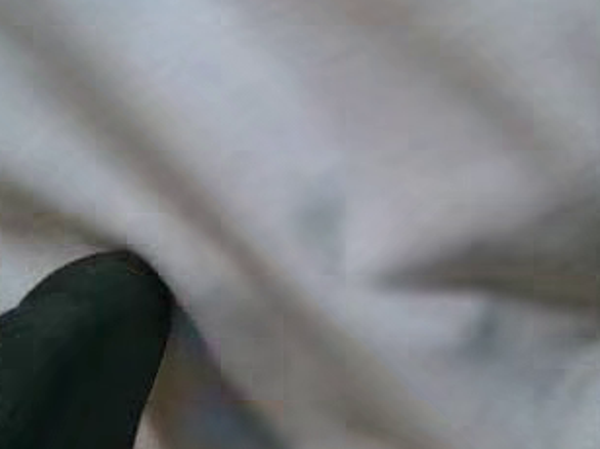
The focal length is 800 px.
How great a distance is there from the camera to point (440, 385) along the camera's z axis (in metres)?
0.092

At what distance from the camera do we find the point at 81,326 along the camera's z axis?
0.257 feet

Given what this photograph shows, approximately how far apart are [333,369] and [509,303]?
0.022 meters

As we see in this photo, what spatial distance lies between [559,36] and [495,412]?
45 mm

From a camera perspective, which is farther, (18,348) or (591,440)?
(591,440)

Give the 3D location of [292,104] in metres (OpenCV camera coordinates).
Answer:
(-0.001, -0.014, 0.091)

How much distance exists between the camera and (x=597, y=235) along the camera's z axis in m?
0.086

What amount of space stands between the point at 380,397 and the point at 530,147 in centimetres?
3.4

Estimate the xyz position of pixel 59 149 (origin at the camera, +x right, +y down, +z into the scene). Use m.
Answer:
(-0.029, -0.009, 0.098)

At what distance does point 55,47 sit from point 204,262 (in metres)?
0.030

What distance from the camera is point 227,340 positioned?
10.1cm

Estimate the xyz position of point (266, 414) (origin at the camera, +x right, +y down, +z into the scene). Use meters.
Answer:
(-0.004, 0.025, 0.106)

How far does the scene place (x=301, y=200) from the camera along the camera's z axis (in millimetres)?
93

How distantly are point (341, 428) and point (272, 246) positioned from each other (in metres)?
0.026

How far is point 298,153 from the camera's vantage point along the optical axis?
92 mm

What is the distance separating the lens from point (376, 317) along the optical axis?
3.63 inches

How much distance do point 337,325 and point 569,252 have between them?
1.09 inches

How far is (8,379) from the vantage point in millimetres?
68

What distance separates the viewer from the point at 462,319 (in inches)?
3.61
